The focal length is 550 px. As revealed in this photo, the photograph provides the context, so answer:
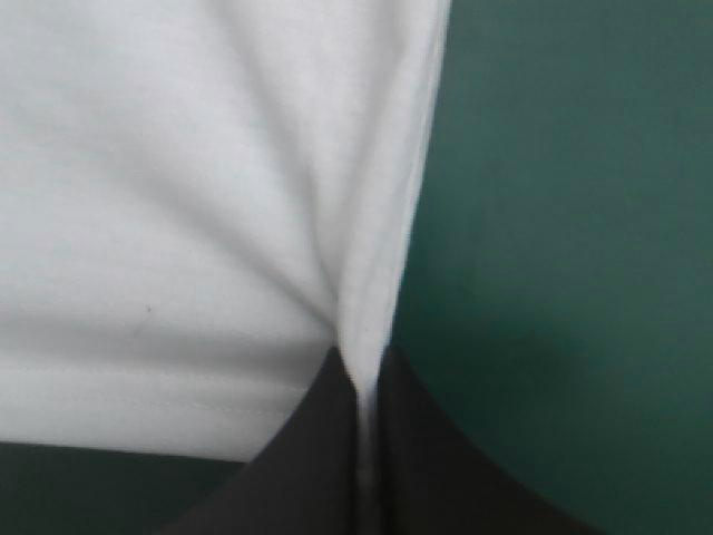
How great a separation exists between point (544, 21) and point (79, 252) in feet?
0.43

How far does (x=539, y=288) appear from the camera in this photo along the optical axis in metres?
0.14

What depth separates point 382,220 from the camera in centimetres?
13.4

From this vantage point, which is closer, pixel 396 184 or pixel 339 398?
pixel 339 398

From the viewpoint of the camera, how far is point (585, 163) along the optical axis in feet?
0.46

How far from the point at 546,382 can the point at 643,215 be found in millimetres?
49

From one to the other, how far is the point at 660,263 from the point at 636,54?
53mm

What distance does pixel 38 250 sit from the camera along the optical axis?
140mm

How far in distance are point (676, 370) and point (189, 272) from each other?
127 millimetres

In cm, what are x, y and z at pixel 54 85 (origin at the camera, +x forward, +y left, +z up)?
(13.7, 7.4, 3.9)

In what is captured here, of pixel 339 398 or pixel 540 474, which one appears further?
pixel 540 474

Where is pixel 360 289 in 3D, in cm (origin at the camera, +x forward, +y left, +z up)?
(13.2, -0.1, -1.1)

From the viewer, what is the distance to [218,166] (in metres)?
0.14

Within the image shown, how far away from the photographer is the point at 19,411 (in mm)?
146

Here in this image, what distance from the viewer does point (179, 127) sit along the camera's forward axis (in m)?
0.14

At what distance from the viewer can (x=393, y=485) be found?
0.228ft
